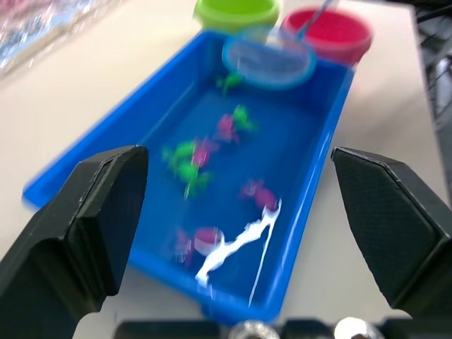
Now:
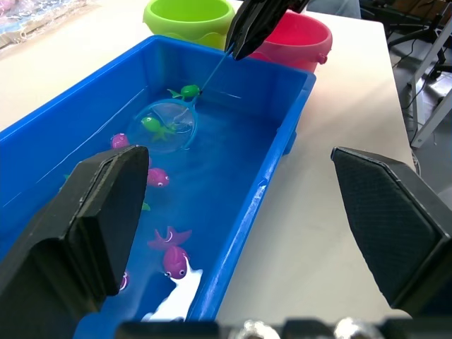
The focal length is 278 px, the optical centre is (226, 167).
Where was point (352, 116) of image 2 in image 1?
[387, 108]
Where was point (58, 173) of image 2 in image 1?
hidden
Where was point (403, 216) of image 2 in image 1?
on the gripper
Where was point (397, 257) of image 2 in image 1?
on the gripper
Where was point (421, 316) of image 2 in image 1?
on the gripper
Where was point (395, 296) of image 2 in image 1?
on the gripper
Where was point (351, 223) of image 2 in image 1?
on the gripper
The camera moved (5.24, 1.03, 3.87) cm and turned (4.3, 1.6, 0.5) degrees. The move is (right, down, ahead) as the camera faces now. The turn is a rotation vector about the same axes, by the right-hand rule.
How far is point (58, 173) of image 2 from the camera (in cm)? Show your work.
Match in image 1: hidden, so can't triangulate
Depth ≈ 24.3 cm
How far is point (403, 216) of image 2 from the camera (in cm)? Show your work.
Match in image 1: it moves with the camera, so can't triangulate
Depth ≈ 6.3 cm
